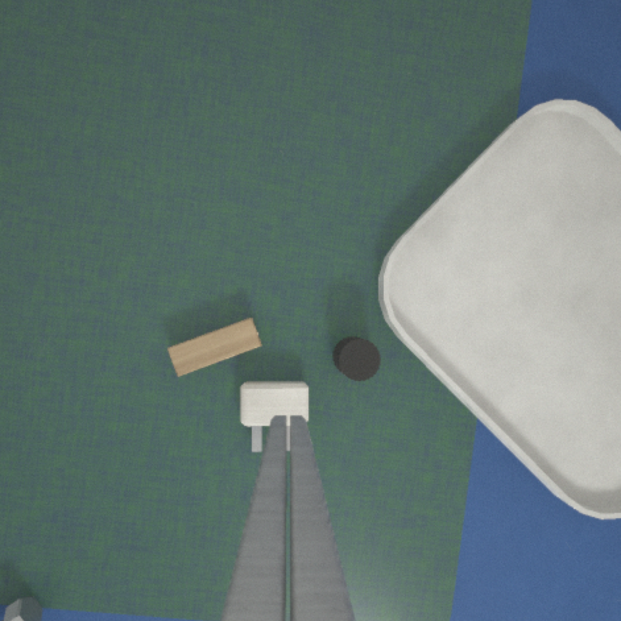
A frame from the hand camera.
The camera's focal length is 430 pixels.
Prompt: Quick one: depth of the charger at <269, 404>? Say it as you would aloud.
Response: Twenty-seven centimetres.

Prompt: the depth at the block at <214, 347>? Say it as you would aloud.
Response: Twenty-seven centimetres.

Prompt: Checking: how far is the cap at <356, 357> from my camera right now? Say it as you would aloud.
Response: Twenty-seven centimetres.

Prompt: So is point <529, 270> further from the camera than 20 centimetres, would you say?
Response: Yes.

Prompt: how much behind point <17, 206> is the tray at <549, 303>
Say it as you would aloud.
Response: Four centimetres.

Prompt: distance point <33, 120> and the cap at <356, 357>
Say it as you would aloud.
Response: Twenty-five centimetres.

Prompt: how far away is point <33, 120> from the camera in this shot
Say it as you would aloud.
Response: Twenty-six centimetres.

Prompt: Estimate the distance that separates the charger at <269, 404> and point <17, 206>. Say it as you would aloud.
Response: Twenty centimetres.

